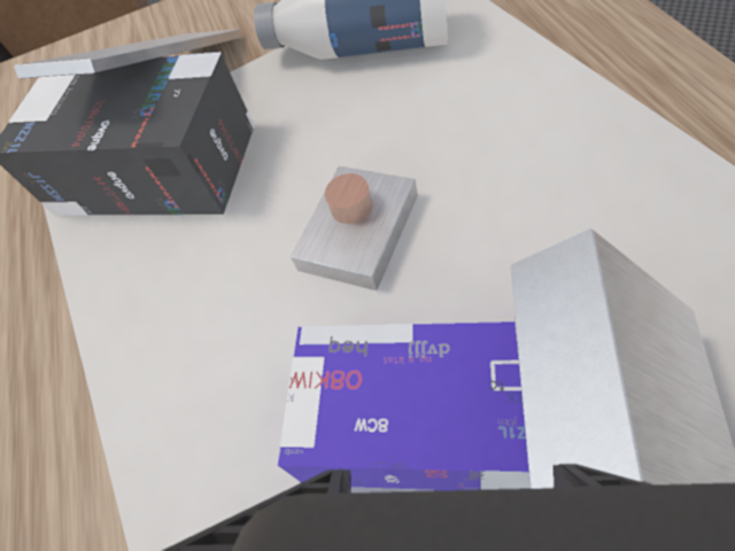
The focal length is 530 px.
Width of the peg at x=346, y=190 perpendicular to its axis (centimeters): 2.4
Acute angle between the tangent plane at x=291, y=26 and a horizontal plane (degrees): 68
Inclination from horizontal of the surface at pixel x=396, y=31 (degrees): 90
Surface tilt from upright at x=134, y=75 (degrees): 90
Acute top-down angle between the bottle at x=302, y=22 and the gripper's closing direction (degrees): 5
